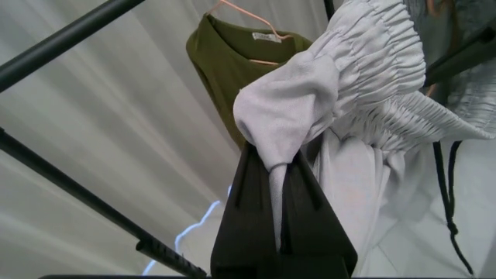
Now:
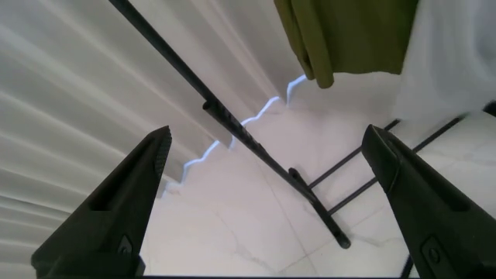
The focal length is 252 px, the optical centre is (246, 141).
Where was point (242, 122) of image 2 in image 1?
[185, 230]
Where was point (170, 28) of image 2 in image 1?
[107, 151]
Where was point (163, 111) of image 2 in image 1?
[96, 233]
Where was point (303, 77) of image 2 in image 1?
hidden
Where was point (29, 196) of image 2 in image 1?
out of view
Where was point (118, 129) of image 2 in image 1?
[37, 262]
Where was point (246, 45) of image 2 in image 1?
[183, 158]
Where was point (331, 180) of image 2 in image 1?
out of view
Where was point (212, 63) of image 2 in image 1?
[150, 177]
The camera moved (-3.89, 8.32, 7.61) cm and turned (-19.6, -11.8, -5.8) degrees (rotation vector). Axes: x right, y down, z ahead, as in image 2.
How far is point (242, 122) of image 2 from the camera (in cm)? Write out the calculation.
Same point in image 1: (185, 230)
Lens distortion: small
With the camera's turn undone = (185, 230) rotated by (19.6, 11.8, 5.8) degrees = (236, 136)
Shift in y = 136 - 122 = 14 px
Pixels from centre = 136 - 141 = -5 px
Depth = (focal length * move down - pixels from centre * move ahead) / shift = (252 * 8.32 - (-5) * 7.61) / 14 = (2096.64 - (-38.05)) / 14 = 2134.69 / 14 = 152.5 cm
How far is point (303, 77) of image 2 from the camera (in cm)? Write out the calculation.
Same point in image 1: hidden, so can't triangulate
Depth by eye ~ 145.0 cm
